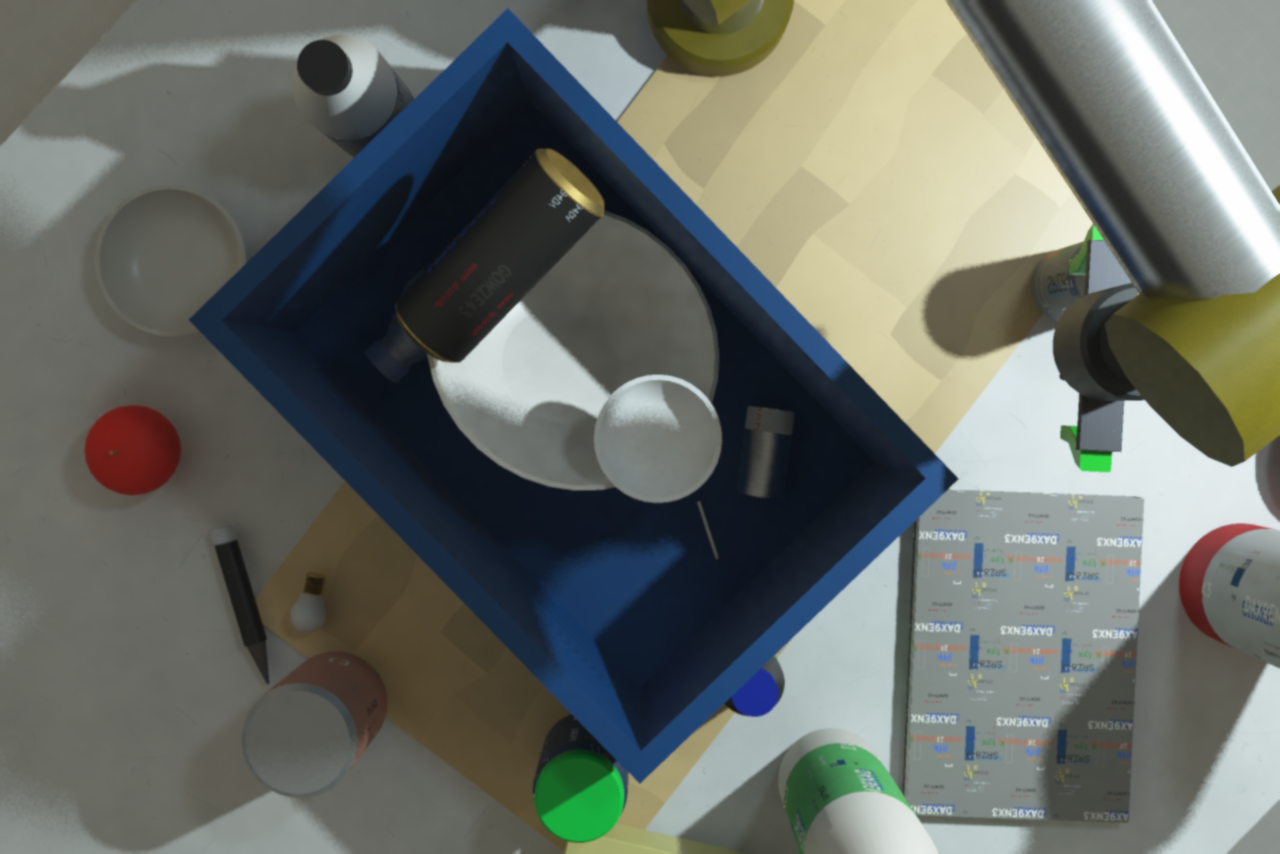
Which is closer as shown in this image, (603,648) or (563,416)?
(563,416)

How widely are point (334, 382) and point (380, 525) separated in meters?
0.111

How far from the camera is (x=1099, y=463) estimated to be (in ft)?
2.343

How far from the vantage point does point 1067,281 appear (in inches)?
33.94

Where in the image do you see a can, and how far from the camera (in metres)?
(314, 724), 0.845 metres

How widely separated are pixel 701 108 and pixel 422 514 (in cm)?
35.5

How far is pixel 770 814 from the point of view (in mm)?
960

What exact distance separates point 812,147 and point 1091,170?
46.1cm

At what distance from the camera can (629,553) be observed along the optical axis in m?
0.949

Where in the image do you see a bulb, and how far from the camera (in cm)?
(310, 605), 93.2 cm

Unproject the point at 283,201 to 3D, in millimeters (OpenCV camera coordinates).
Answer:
(-254, -160, 947)

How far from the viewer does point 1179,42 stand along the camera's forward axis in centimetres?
181.4

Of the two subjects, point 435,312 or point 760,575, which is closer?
point 435,312

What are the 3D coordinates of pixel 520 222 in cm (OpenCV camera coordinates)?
(-6.8, -11.6, 75.2)

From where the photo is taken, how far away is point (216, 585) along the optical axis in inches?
37.61

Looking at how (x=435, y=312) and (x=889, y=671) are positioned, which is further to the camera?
(x=889, y=671)

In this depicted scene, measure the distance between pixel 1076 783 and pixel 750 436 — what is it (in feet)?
1.114

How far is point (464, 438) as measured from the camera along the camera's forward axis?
946 mm

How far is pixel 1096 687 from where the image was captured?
94.0 centimetres
